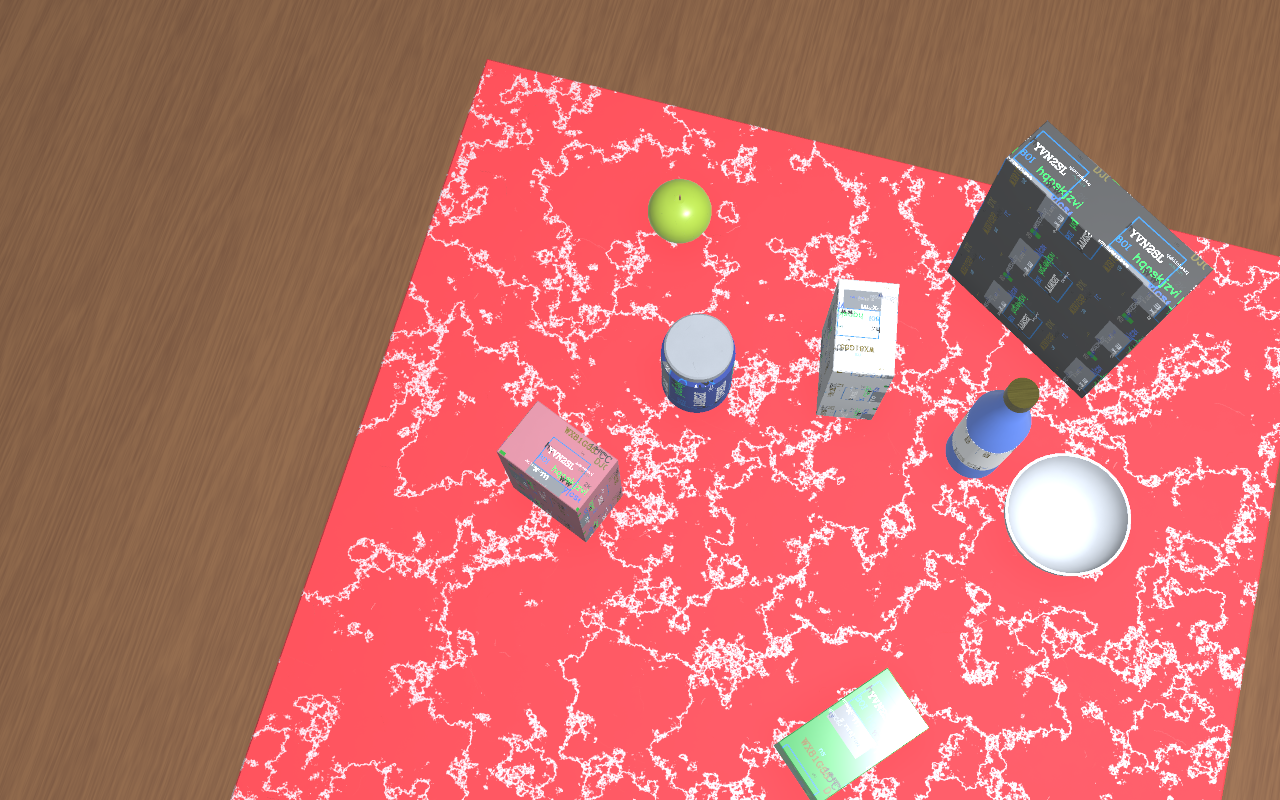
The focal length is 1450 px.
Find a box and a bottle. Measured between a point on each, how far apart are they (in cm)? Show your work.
Box: at (1072, 260), depth ≈ 138.7 cm
Bottle: at (992, 429), depth ≈ 141.8 cm
Gap in the image plane ≈ 17.6 cm
Depth gap = 141.8 − 138.7 = 3.1 cm
Total distance = √(gap in the image plane² + depth gap²) = √(17.6² + 3.1²) = 17.9 cm
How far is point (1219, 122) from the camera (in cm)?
269.3
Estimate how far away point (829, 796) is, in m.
1.416
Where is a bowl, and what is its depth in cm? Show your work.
Location: (1067, 515)
Edges: (1004, 515), (1130, 515)
Span in the image = 1130 − 1004 = 126 px
True span ≈ 12.7 cm
Depth = focal length × true span / span in the image = 1450 × 12.7 / 126 = 146.2 cm
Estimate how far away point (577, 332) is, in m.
1.621
